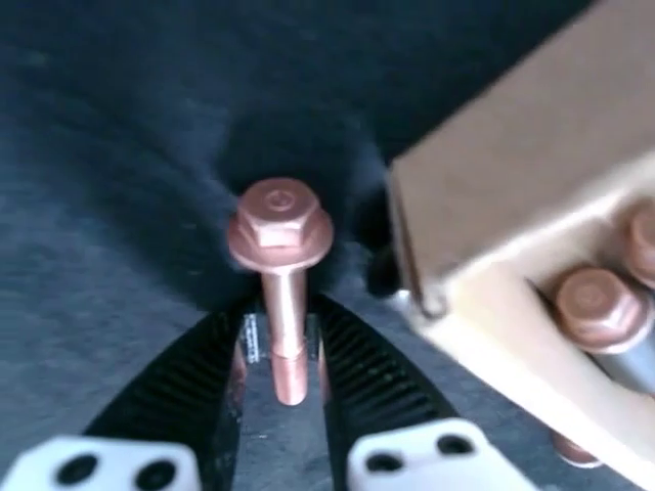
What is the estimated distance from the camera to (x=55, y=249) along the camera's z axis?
11.7 cm

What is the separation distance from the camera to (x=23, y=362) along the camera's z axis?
143mm

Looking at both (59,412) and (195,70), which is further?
(59,412)

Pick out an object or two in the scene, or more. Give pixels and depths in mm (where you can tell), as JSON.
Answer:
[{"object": "bolt", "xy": [277, 297], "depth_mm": 105}, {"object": "dark worktop", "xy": [103, 152], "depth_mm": 101}, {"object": "cardboard box", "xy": [512, 193]}]

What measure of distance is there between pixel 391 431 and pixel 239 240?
47mm

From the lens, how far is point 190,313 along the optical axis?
0.427 feet

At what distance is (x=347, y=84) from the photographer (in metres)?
0.10

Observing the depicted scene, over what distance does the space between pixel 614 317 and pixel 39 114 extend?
142 mm

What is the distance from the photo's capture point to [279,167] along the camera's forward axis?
0.10 metres

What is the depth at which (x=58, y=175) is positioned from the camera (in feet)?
0.34

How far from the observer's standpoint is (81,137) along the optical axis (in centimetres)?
9.9

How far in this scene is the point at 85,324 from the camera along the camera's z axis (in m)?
0.13

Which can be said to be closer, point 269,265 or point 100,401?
point 269,265

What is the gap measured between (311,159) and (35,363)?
0.11m

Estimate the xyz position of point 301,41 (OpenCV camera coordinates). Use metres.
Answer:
(-0.005, -0.039, 0.089)

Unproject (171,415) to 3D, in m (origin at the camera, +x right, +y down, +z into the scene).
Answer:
(-0.028, 0.031, 0.083)

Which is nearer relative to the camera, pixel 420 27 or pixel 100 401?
pixel 420 27

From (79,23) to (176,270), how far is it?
0.06 metres
